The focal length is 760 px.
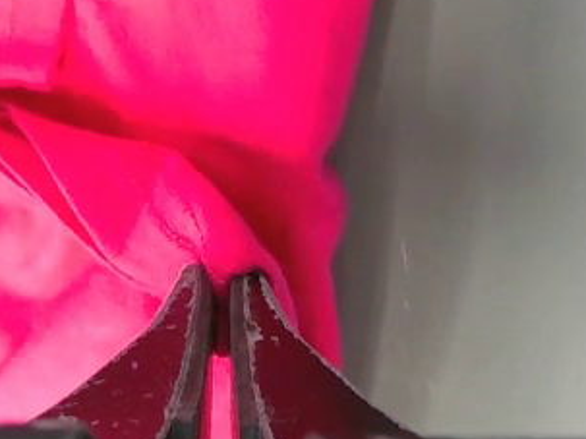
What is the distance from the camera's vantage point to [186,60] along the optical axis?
15.9 cm

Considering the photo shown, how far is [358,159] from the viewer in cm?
17.9

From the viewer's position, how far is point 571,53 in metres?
0.154

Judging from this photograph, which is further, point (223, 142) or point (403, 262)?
point (403, 262)

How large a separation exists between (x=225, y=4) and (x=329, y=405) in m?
0.094

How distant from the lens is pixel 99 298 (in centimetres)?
19.3

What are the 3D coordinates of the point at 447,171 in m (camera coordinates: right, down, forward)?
(0.034, -0.011, 0.172)

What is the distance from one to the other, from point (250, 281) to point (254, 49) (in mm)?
49

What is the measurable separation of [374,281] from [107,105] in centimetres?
7.7

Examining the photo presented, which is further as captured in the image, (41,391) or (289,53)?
(41,391)

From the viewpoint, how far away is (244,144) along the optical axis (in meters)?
0.160

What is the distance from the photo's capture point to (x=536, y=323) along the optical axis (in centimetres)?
17.7

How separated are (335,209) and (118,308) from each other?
6.3cm

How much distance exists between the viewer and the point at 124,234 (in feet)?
0.525

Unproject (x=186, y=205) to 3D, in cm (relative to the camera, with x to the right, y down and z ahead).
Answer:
(-2.1, -0.3, 14.9)

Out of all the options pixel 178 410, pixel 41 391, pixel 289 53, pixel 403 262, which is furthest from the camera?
pixel 41 391

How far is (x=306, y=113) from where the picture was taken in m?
0.156

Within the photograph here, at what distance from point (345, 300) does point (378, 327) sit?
10mm

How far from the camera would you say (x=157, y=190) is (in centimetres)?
15.5

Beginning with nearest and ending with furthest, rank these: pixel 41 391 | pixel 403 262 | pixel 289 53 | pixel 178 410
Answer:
pixel 178 410 → pixel 289 53 → pixel 403 262 → pixel 41 391

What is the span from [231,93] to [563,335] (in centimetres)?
9.2

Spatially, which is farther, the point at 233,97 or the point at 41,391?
the point at 41,391

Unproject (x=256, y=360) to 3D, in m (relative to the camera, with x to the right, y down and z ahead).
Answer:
(-0.005, 0.018, 0.097)
